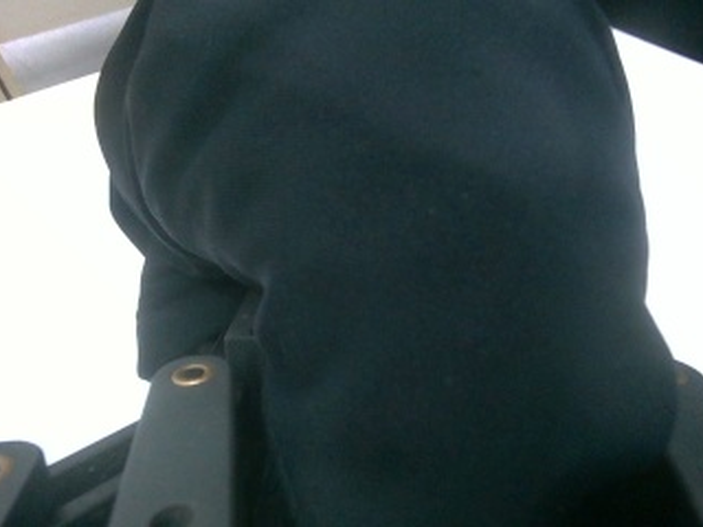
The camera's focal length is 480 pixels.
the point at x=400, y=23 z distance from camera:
6.2 cm
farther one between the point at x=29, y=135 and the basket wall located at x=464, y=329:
Not in view
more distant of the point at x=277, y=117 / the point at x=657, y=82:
The point at x=657, y=82
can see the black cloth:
1
